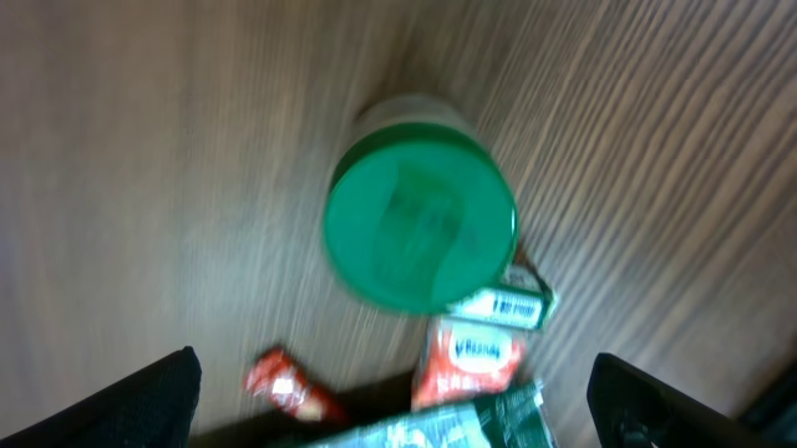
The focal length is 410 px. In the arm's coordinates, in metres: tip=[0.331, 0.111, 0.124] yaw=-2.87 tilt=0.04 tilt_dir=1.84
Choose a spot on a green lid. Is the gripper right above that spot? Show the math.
Green lid: pixel (421, 213)
Where the gripper would land: (395, 261)
Gap right in the picture ≈ 0.008 m
Gap up in the picture ≈ 0.017 m
Picture right, in the arm's axes = (cos(yaw), sin(yaw)) = (cos(-2.87), sin(-2.87)) = (-0.963, -0.268)
Picture up, in the arm's axes = (-sin(yaw), cos(yaw)) = (0.268, -0.963)
Move = gap right · picture right + gap up · picture up = 0.008 · (-0.963, -0.268) + 0.017 · (0.268, -0.963) = (-0.003, -0.019) m
New position = tip + move = (0.331, 0.111) + (-0.003, -0.019) = (0.328, 0.092) m
Distance to move = √((-0.003)² + (-0.019)²) = 0.019 m
Lined up (within 0.02 m)? 0.019 < 0.02, so yes
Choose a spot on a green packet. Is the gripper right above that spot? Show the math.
Green packet: pixel (496, 421)
Where the gripper would land: (395, 261)
Gap right in the picture ≈ 0.063 m
Gap up in the picture ≈ -0.147 m
Picture right, in the arm's axes = (cos(yaw), sin(yaw)) = (cos(-2.87), sin(-2.87)) = (-0.963, -0.268)
Picture up, in the arm's axes = (-sin(yaw), cos(yaw)) = (0.268, -0.963)
Move = gap right · picture right + gap up · picture up = 0.063 · (-0.963, -0.268) + (-0.147) · (0.268, -0.963) = (-0.100, 0.125) m
New position = tip + move = (0.331, 0.111) + (-0.100, 0.125) = (0.231, 0.236) m
Distance to move = √((-0.100)² + 0.125²) = 0.160 m
Lined up (within 0.02 m)? 0.160 ≥ 0.02, so no
